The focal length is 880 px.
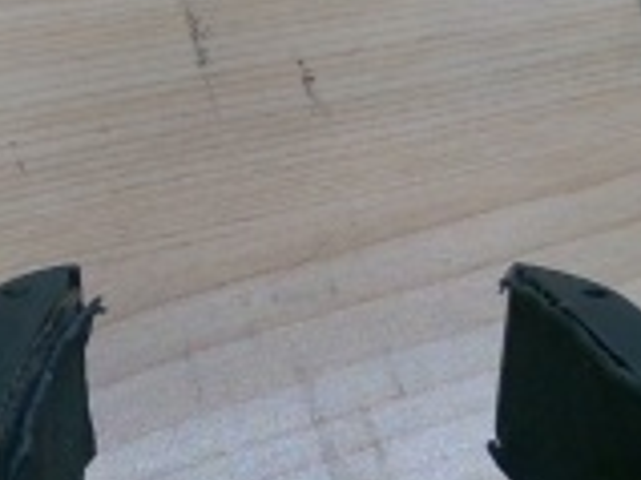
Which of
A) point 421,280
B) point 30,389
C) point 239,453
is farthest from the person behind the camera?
point 421,280

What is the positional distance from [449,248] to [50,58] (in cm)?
9.4

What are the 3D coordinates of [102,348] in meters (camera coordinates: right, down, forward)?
(-0.040, 0.020, 0.156)

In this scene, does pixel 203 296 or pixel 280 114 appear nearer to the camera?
pixel 203 296

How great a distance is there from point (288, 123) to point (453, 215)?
0.039 meters

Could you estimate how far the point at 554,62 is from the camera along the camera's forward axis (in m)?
0.202

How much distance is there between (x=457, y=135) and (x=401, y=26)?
0.031 m

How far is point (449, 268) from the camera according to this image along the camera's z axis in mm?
173

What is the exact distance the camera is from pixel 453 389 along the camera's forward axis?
161 mm

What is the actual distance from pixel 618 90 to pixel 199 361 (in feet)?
0.360

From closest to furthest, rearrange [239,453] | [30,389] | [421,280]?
[30,389]
[239,453]
[421,280]

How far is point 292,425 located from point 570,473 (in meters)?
0.070

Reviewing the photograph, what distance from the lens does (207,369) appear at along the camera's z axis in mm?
157

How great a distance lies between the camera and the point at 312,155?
7.17 inches

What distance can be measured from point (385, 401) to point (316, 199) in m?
0.043

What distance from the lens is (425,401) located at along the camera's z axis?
6.27 inches

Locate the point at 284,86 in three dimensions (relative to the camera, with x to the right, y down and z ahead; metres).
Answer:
(-0.008, -0.033, 0.190)

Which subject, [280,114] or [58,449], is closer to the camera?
[58,449]

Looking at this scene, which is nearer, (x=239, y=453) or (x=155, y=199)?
(x=239, y=453)

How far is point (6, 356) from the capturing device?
0.077 metres

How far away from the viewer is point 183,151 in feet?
0.587

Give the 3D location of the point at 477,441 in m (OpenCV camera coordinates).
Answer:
(0.027, 0.036, 0.157)

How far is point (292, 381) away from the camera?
15.8cm
